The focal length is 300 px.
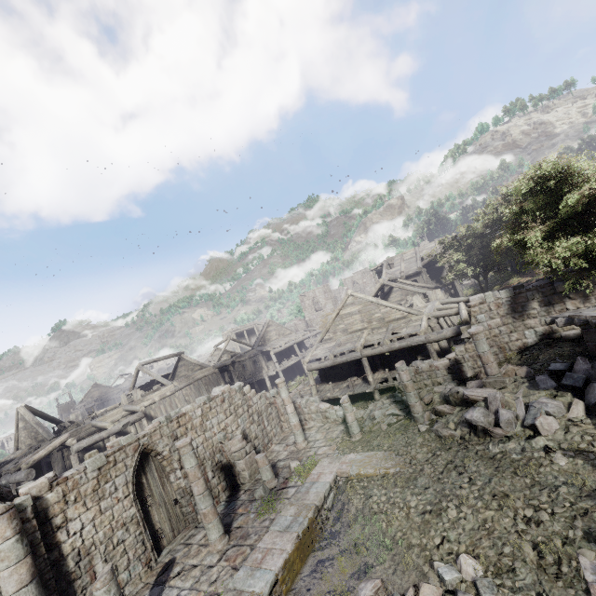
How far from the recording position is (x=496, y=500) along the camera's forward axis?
8.16 m

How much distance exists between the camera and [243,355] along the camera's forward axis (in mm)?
39156

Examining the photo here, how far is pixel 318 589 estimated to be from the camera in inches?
318

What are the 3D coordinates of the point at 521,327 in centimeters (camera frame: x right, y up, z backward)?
(1039, -136, -1382)

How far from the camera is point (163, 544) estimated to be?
38.9 feet

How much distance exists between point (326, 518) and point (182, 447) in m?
5.80

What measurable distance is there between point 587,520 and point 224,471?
13654mm

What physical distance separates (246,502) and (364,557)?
21.5 ft

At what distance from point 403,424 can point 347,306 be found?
9859 mm

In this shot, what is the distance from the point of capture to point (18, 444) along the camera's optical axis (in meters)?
24.0

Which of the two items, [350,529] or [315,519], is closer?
[350,529]

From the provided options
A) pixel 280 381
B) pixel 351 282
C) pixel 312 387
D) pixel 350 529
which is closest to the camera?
pixel 350 529

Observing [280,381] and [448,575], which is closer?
[448,575]

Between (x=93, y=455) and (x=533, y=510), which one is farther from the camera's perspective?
(x=93, y=455)

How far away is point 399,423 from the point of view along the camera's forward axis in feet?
47.8

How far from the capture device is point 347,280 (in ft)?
254

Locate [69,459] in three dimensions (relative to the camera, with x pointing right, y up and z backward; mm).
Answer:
(-15272, -10793, -19906)

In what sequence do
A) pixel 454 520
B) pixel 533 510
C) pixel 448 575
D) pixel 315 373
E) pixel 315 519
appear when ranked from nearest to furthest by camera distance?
1. pixel 448 575
2. pixel 533 510
3. pixel 454 520
4. pixel 315 519
5. pixel 315 373

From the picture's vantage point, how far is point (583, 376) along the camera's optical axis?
991 centimetres

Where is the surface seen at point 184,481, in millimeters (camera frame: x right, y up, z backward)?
(-4980, -8096, -13117)

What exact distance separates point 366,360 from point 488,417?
945 cm

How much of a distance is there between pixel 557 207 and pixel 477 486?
1250 cm

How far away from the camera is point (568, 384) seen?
10062mm
